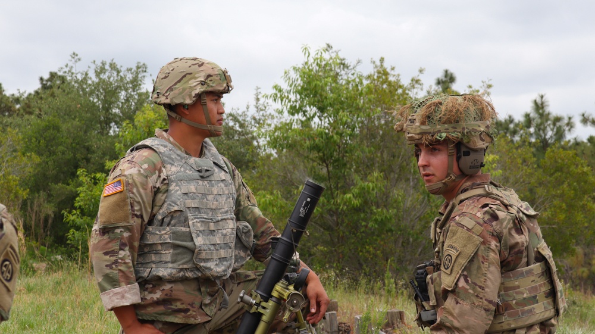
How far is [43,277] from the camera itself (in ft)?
30.8

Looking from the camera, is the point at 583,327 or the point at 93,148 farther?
the point at 93,148

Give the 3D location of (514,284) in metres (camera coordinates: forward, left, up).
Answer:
(3.05, -1.15, -0.63)

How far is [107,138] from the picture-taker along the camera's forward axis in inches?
940

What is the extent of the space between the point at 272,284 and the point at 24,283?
6368mm

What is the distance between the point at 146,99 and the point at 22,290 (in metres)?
18.5

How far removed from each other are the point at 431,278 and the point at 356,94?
31.2ft

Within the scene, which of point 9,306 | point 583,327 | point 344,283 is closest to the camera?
point 9,306

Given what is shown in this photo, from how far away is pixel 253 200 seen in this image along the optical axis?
175 inches

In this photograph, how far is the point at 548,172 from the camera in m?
21.9

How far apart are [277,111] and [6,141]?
10.6m

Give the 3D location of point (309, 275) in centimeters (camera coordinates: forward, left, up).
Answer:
(411, -8, -78)

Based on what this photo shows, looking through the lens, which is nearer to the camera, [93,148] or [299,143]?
[299,143]

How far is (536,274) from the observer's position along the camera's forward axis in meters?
3.09

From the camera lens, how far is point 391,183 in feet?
46.4

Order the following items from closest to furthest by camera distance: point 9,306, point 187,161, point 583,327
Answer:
point 9,306
point 187,161
point 583,327

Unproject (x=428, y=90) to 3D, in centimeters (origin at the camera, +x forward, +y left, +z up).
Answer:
(1537, -351, 204)

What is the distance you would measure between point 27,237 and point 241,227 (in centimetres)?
1432

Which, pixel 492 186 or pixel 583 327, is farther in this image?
pixel 583 327

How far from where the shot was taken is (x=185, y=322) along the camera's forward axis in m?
3.51

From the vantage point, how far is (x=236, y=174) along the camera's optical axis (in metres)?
4.34

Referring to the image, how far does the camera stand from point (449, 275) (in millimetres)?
3029

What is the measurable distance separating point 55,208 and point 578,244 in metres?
21.3
